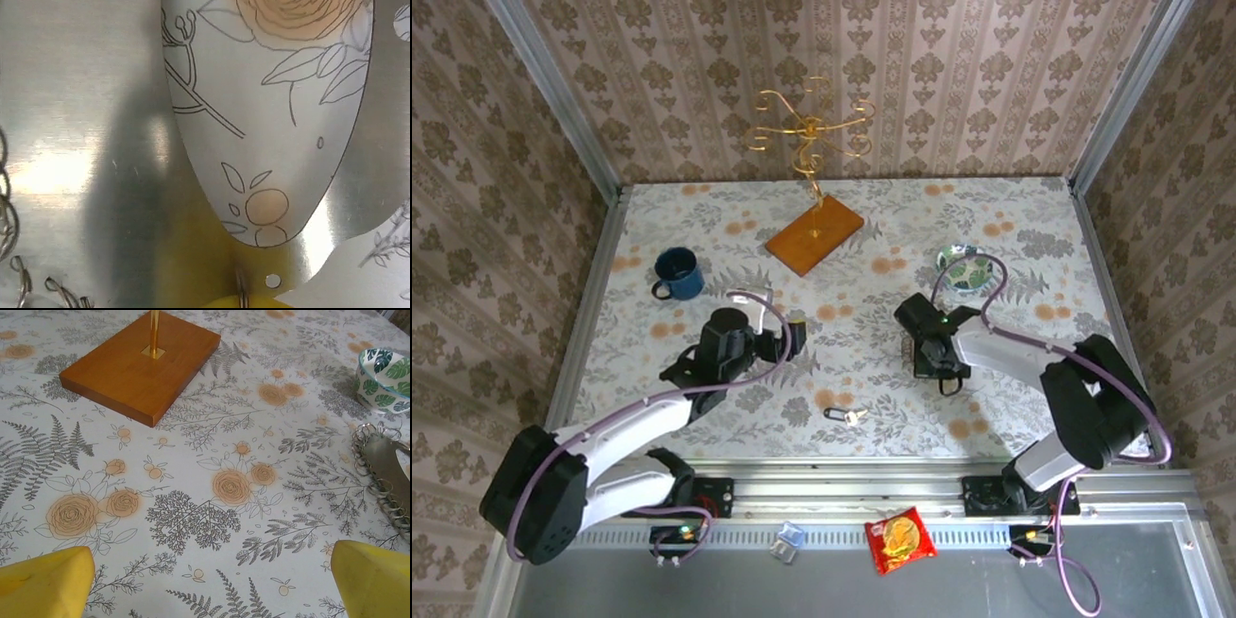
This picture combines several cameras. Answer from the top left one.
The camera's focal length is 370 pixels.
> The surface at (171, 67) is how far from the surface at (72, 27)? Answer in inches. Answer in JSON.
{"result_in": 1}
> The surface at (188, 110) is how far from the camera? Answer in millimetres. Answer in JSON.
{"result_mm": 101}
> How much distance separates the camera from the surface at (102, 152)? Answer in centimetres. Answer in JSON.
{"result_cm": 10}
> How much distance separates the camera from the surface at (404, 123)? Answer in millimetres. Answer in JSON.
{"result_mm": 103}
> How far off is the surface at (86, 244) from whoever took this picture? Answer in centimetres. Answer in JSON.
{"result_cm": 10}
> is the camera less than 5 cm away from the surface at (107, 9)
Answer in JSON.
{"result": false}
